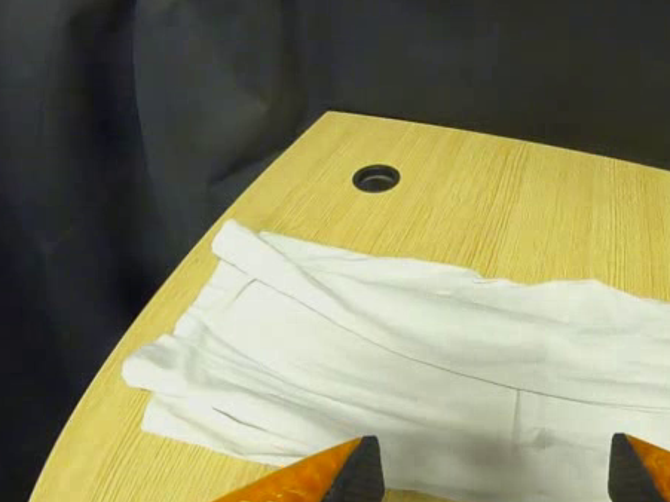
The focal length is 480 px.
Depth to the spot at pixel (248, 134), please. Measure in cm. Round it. 61 cm
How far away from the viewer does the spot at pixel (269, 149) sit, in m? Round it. 0.63 m
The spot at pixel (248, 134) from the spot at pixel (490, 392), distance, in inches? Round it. 18 in
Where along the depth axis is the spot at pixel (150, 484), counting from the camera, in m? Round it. 0.30 m
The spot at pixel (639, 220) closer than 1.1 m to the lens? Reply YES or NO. YES
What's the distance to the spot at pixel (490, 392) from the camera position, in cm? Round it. 31 cm
